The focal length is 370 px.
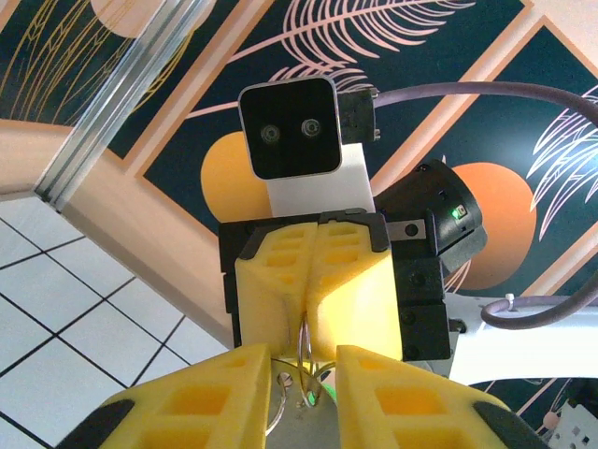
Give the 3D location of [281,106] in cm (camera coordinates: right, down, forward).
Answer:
(-0.7, -5.2, 15.9)

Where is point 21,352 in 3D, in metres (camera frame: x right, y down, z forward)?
(-0.270, 0.123, 0.358)

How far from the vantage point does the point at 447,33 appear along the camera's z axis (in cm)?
58.6

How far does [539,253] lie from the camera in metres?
0.656

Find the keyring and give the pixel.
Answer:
(303,345)

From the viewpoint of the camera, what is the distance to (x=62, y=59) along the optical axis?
466mm

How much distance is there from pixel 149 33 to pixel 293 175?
0.538 meters

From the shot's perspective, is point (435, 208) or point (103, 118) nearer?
point (435, 208)

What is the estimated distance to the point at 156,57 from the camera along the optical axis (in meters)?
0.591

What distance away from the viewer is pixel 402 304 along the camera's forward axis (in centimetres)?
16.6

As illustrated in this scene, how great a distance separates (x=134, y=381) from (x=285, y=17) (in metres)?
0.565

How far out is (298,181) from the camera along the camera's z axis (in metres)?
0.188

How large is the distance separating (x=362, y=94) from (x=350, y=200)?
0.051m

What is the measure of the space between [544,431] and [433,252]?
0.795 meters

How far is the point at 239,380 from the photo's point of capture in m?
0.071

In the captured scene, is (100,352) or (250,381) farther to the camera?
(100,352)

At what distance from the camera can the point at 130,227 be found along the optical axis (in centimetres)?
66.6

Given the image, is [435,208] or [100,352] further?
[100,352]

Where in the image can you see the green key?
[330, 391]
